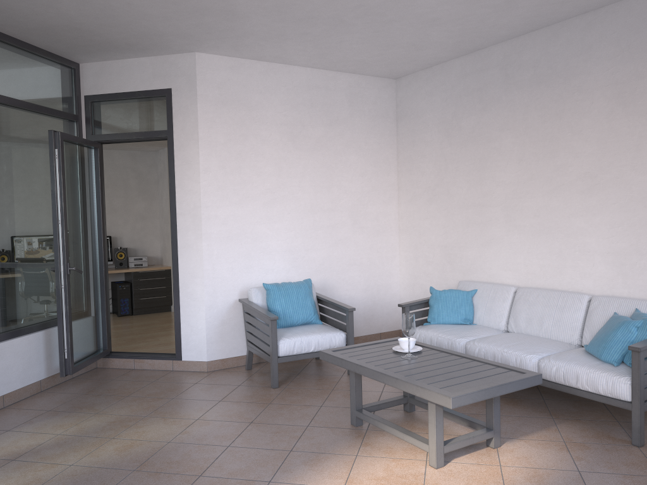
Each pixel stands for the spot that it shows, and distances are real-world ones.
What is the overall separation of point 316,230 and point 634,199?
2.86m

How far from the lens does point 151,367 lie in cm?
527

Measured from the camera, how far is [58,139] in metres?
4.54

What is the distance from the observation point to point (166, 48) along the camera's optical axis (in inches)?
193

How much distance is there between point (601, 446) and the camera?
10.8 feet

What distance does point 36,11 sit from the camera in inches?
156

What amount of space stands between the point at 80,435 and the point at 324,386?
1861 millimetres

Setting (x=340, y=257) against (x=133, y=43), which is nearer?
(x=133, y=43)

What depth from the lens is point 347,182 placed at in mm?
5910

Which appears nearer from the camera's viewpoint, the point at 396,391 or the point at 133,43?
the point at 396,391

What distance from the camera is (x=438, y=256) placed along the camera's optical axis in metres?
5.77

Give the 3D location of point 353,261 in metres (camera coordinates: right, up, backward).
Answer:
(0.32, -0.21, -5.98)

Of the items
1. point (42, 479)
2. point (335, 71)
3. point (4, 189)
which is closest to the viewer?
point (42, 479)

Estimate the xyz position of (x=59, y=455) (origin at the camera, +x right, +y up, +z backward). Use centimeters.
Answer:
(-160, -128, -338)

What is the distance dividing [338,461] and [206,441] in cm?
89

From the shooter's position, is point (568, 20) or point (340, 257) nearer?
point (568, 20)

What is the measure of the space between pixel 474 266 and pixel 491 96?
5.19ft

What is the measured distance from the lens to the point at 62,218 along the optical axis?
180 inches

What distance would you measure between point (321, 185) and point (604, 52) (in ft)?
9.06

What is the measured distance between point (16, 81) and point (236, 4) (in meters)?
2.01

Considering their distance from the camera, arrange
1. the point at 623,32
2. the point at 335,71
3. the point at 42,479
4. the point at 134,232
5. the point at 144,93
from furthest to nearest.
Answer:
the point at 134,232 → the point at 335,71 → the point at 144,93 → the point at 623,32 → the point at 42,479

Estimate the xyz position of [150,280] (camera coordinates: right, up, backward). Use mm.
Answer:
(-2803, -608, -9057)

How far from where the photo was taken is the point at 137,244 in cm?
951
